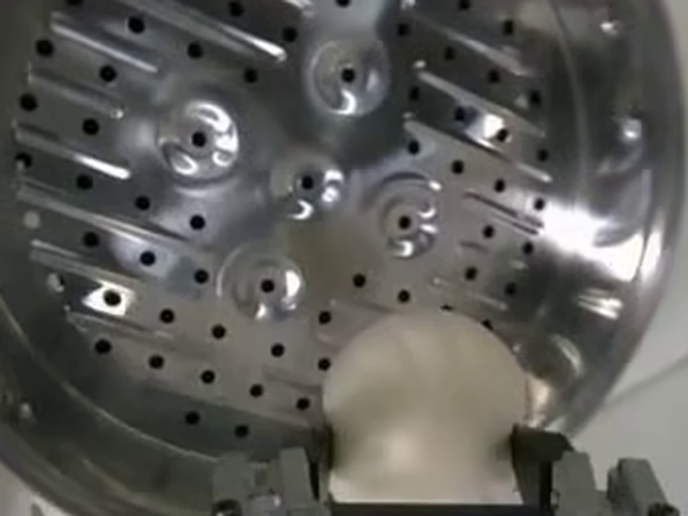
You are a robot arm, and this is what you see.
* **viewer distance to the baozi at [420, 406]:** 22.8 cm
* **camera distance the surface at [360, 261] minus the surface at [394, 400]:** 9.3 cm
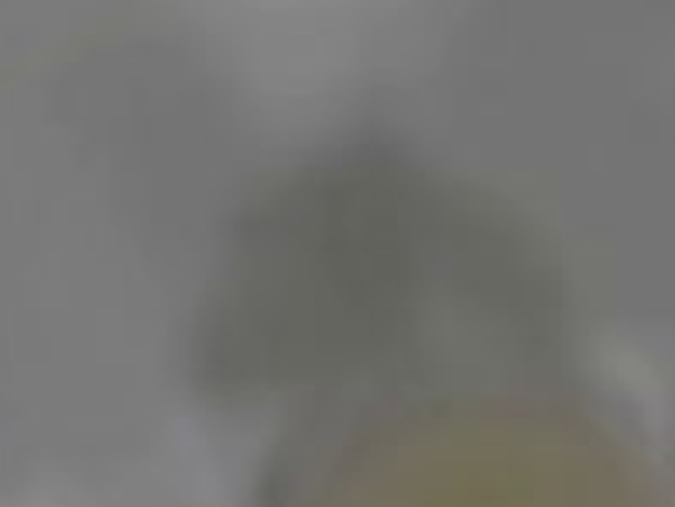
* **viewer distance to the surface at [522, 166]:** 24.6 cm
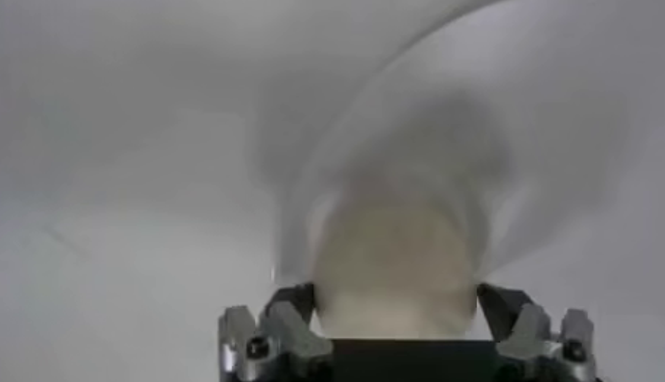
* **viewer distance to the pale baozi at [394, 252]:** 23.8 cm
